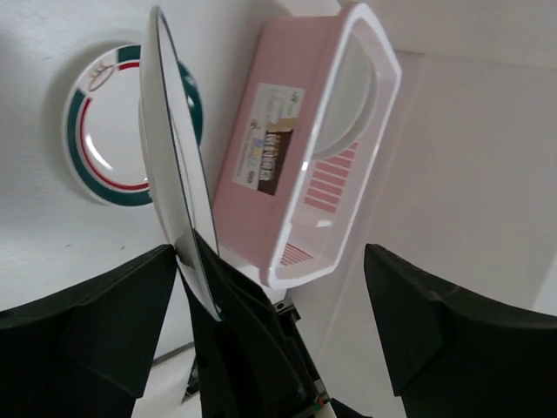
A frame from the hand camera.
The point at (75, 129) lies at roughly 32 centimeters from the camera.
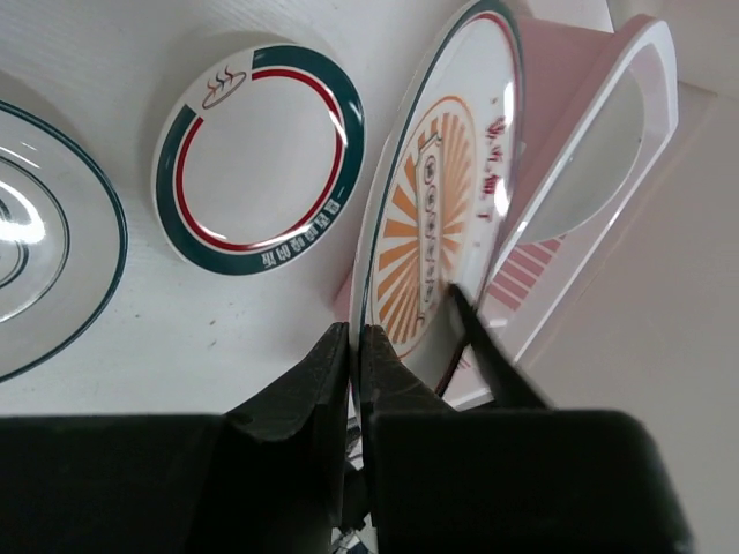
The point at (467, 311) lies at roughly 23 centimeters from the camera.
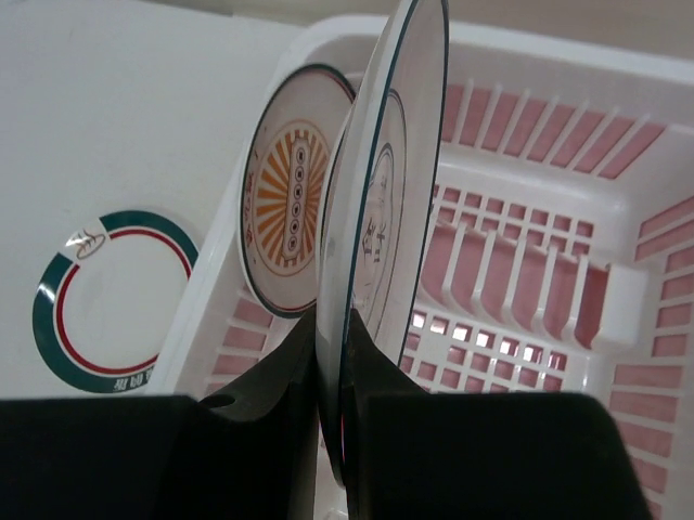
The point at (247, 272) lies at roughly 25 centimeters from the camera.
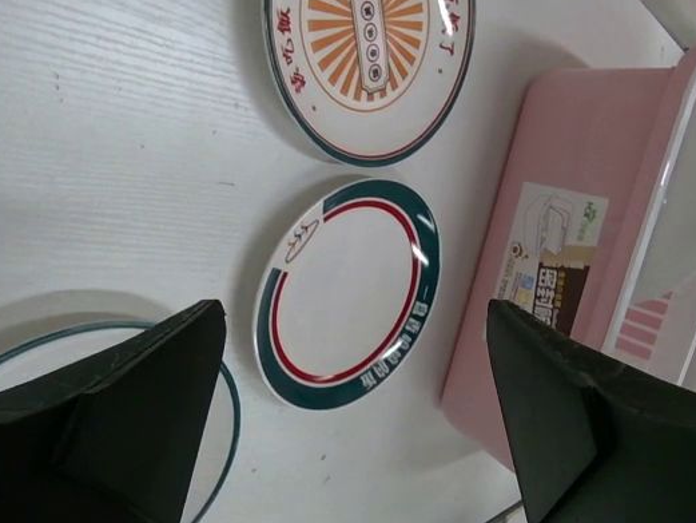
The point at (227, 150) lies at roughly 30 centimeters from the camera.
